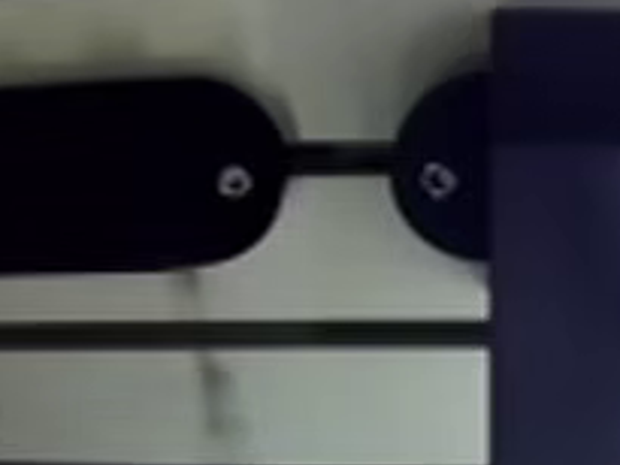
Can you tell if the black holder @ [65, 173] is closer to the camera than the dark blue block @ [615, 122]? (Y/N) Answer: N
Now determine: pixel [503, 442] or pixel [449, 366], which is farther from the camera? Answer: pixel [449, 366]
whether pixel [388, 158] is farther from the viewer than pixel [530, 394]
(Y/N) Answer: Y
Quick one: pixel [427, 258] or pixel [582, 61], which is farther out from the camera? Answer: pixel [427, 258]
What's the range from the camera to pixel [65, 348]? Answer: 31.3 cm
